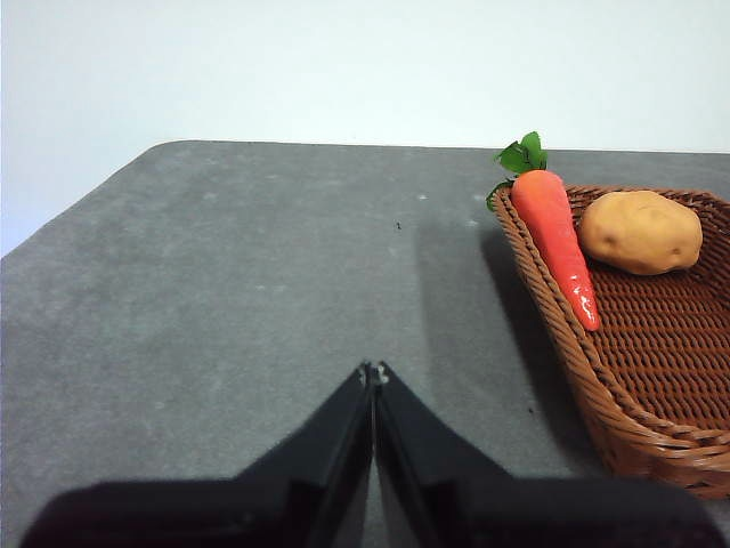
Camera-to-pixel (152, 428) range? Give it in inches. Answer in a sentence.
The distance from the camera to pixel (152, 428) is 10.7 in.
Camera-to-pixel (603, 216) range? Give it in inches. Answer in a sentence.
The distance from the camera to pixel (603, 216) is 15.2 in.
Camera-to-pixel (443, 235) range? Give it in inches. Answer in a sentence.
The distance from the camera to pixel (443, 235) is 18.9 in.
